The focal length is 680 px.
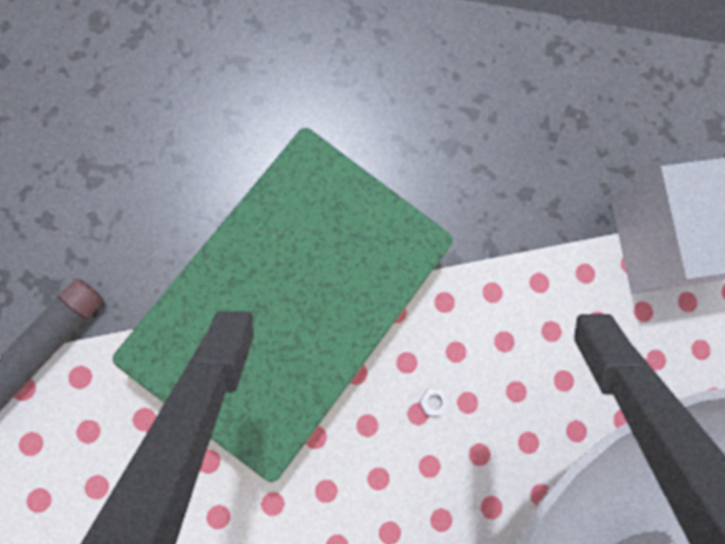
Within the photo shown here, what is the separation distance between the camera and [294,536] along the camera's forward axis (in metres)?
0.261

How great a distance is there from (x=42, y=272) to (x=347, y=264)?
120mm

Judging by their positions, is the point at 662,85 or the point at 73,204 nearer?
the point at 73,204

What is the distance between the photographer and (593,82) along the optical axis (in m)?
0.304

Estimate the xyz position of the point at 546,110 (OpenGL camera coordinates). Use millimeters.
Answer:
(81, 71, -299)

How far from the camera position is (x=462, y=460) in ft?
0.889

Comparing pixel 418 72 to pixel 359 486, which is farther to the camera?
pixel 418 72

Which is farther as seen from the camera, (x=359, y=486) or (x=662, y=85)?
(x=662, y=85)

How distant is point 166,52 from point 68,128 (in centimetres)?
5.1

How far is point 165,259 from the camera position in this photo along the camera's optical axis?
0.274 metres

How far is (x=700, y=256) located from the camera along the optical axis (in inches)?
9.77

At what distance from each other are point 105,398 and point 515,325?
165mm

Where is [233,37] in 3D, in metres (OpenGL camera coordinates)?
(-0.055, 0.100, -0.292)

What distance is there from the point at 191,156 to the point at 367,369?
11.3cm

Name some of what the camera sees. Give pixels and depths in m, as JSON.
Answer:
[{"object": "sponge", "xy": [301, 291], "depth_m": 0.250}, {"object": "nut", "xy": [442, 402], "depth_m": 0.270}, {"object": "marker", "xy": [20, 364], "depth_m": 0.249}, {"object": "block", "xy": [700, 223], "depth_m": 0.250}]

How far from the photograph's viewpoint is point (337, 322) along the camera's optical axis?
0.819 ft

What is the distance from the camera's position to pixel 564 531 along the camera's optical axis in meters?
0.253

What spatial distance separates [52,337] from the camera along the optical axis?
253 millimetres
